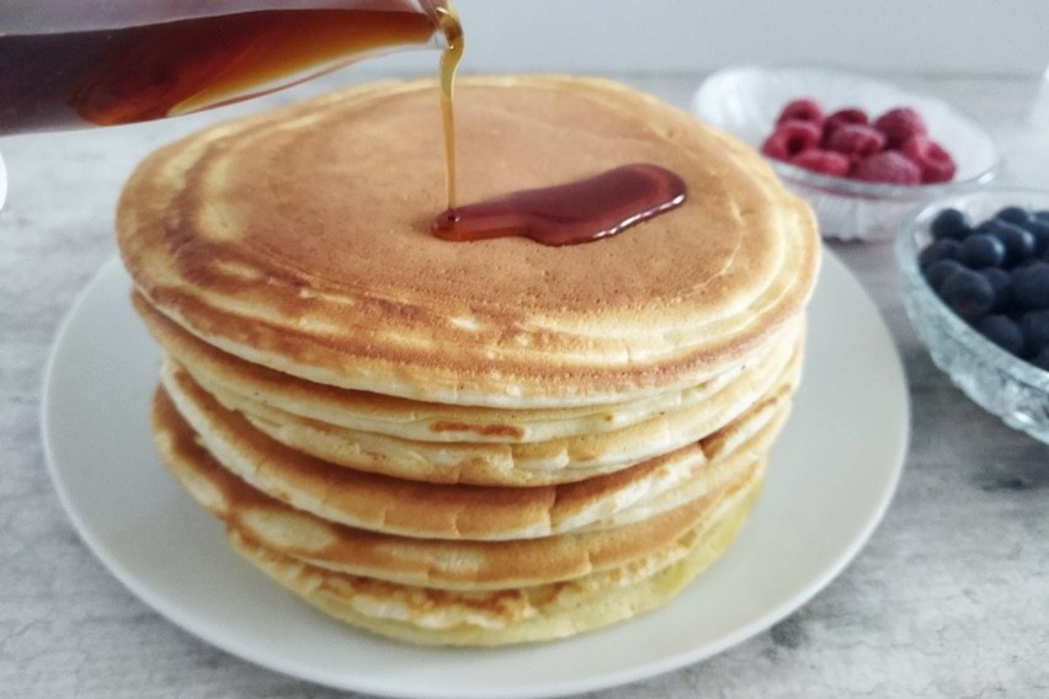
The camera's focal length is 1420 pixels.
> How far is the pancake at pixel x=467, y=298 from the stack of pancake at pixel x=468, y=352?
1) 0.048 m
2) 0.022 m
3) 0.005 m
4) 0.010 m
2) 0.022 m
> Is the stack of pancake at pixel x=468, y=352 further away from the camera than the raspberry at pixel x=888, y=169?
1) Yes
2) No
2) No
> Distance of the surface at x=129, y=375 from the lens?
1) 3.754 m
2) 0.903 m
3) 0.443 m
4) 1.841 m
3) 0.443 m
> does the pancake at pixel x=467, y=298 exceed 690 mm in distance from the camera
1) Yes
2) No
2) No
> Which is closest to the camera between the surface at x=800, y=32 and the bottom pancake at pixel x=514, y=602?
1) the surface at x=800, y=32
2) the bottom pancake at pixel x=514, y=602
2) the bottom pancake at pixel x=514, y=602
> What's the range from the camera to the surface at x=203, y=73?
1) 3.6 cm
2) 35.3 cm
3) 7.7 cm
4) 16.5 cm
2) 35.3 cm
